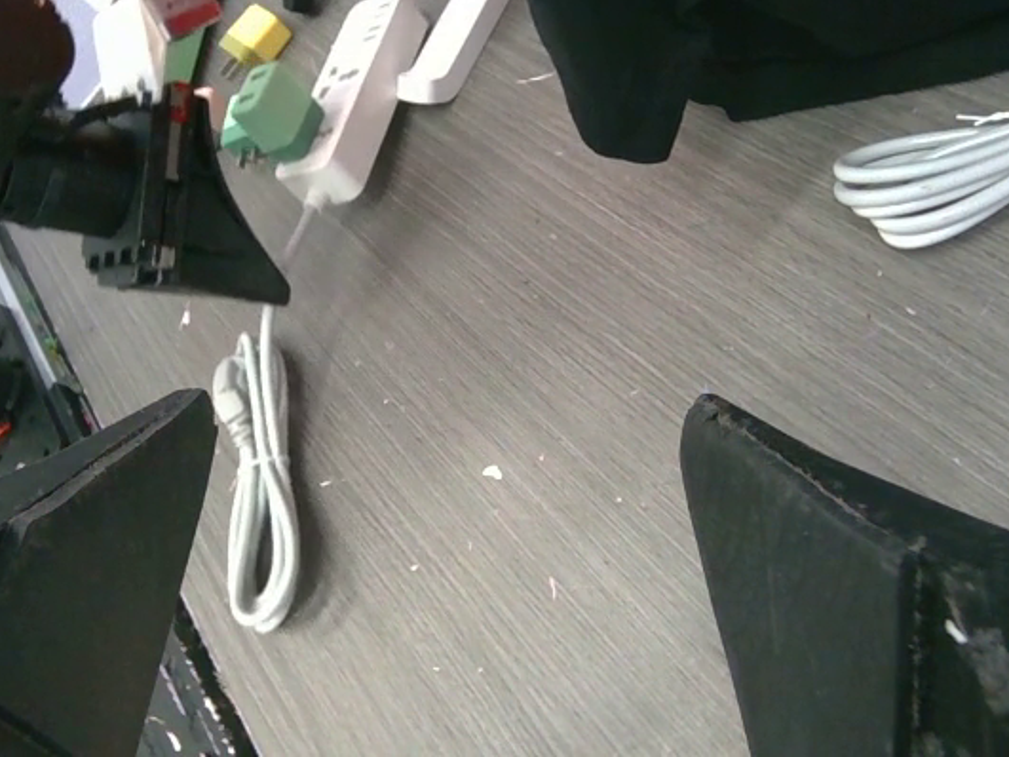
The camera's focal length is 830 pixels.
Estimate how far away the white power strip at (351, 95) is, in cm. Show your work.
True size ≈ 5.5 cm
Opposite edges: (318, 80), (393, 114)
Apparent size = sqrt((393 - 318)^2 + (114 - 80)^2) = 82 px
Distance from the camera = focal length * true size / apparent size = 830 * 5.5 / 82 = 55.7 cm
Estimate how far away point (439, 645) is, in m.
0.39
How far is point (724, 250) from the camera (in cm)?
39.7
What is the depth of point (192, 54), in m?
0.69
